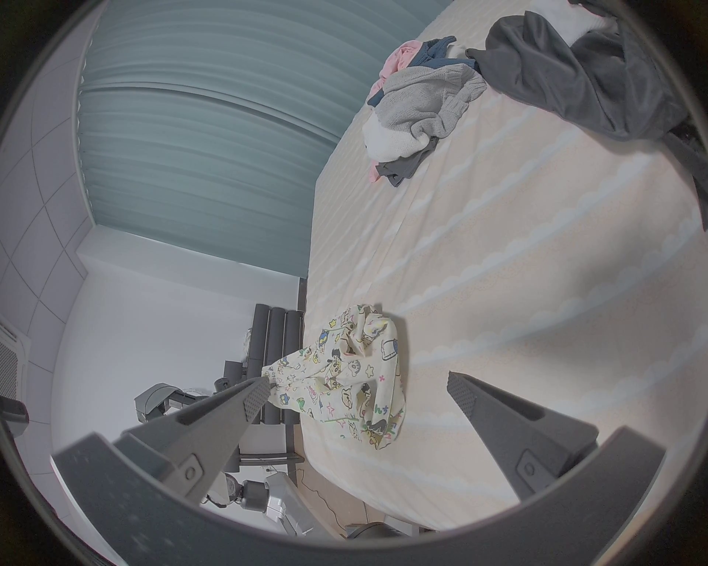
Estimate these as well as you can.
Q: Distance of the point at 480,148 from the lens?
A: 20 centimetres.
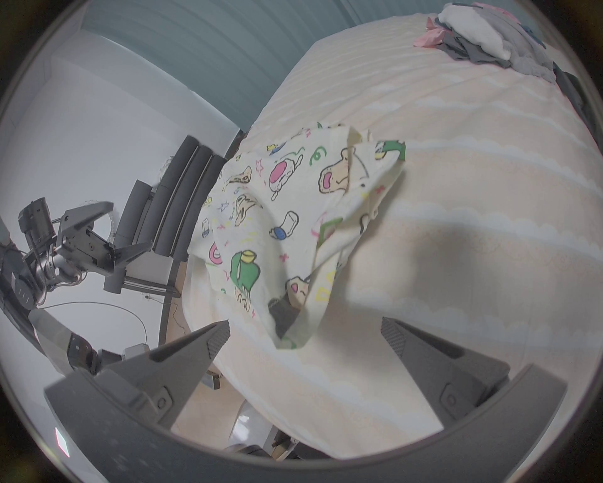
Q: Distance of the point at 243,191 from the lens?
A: 19 centimetres.
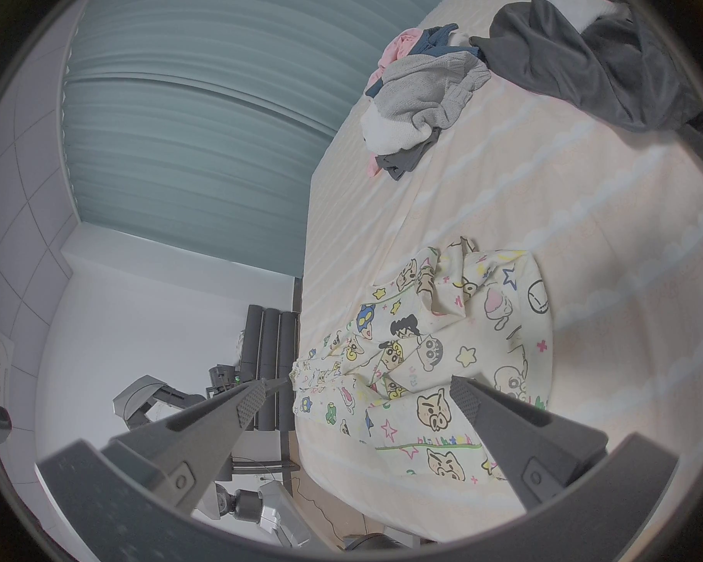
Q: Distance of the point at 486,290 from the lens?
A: 18 centimetres.
